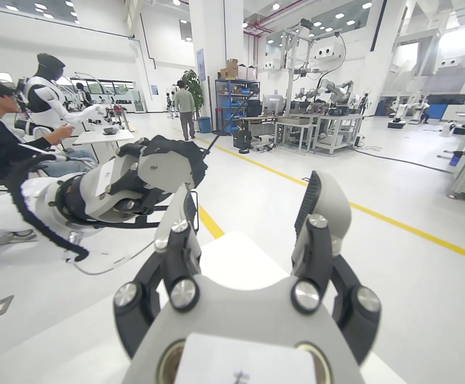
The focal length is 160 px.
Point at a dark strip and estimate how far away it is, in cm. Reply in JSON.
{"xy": [375, 38], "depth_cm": 485.1}
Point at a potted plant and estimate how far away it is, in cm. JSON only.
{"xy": [189, 78], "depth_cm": 478.0}
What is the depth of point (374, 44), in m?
4.913
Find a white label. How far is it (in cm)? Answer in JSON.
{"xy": [210, 359], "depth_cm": 4.3}
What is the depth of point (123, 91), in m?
5.776
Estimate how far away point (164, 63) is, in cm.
611.6
